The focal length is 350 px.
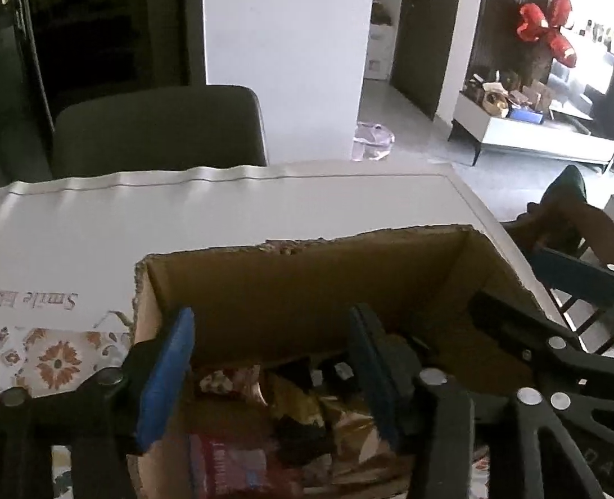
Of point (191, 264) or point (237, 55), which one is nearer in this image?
point (191, 264)

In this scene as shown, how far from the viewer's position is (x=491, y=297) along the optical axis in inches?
5.08

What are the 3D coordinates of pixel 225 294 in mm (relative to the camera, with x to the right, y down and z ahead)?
(-52, 29, 215)

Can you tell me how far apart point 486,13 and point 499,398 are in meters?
2.55

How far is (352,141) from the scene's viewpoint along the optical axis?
1.42 meters

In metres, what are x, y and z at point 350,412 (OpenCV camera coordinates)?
(0.036, 0.127, 0.248)

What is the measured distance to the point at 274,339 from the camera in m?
0.27

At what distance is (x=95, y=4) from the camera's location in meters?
0.90

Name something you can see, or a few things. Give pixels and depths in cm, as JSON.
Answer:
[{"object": "open cardboard box", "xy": [303, 280], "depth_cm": 22.3}, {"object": "table", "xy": [219, 207], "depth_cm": 45.7}, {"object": "red packet", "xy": [238, 468], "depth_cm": 20.9}]

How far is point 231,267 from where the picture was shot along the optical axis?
0.20m

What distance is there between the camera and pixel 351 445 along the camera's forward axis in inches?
8.99

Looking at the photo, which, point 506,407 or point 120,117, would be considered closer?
point 506,407

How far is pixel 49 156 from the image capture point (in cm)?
121.9

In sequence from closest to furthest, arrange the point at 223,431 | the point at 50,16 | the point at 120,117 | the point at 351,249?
the point at 351,249 < the point at 223,431 < the point at 120,117 < the point at 50,16

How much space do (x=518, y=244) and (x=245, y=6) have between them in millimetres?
1053

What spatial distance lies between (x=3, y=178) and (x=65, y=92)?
620mm

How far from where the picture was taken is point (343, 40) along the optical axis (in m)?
1.08

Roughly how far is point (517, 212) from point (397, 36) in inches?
83.53
